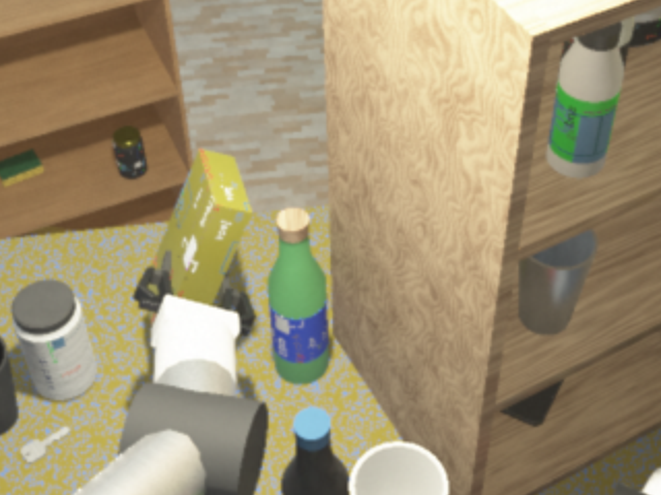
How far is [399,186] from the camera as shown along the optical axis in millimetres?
913

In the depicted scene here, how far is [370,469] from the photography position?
1.055 metres

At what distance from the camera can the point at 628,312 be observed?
100.2cm

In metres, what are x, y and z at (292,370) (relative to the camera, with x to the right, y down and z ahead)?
(-0.040, 0.130, 1.197)

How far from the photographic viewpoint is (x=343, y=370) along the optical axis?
1226 millimetres

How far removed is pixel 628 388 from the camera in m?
1.184

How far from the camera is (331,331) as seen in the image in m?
1.262

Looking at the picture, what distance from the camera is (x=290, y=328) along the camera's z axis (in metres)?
1.142

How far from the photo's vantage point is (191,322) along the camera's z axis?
0.971m

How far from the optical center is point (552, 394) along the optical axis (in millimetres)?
1172

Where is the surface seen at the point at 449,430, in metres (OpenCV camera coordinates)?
(0.109, 0.166, 1.025)

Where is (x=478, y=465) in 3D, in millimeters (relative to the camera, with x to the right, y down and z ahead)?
(133, 194, 1004)
